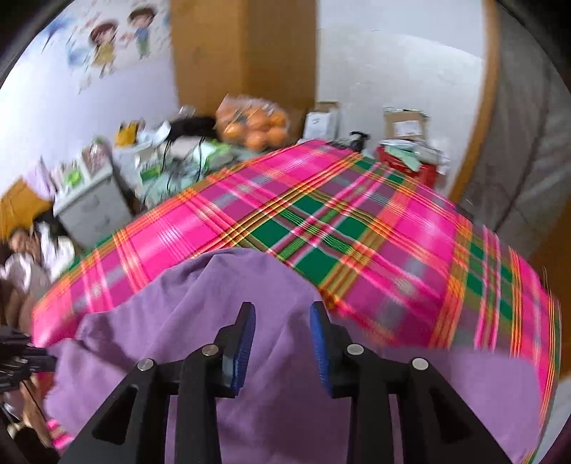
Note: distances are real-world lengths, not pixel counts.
Q: How much distance lies between the point at (274, 390) and the point at (258, 281), point to point?
A: 10.7 cm.
Q: When you look at this picture and think about how far things are from the camera, which would you say is nearer, the point at (258, 281) or the point at (292, 177)?
A: The point at (258, 281).
Q: From where this photo was taken, how far away is the point at (162, 258)?
A: 25.6 cm.
Q: At what distance from the camera does the point at (408, 263) appear?
A: 24.5 cm.
Q: Is it the point at (274, 390) or the point at (132, 196) that's farther from the camera?
A: The point at (132, 196).
Q: Quick one: depth of the point at (429, 178)?
A: 80.5 cm.
Q: Measure the point at (132, 196) to the point at (292, 177), straight line.
A: 124.7 cm.
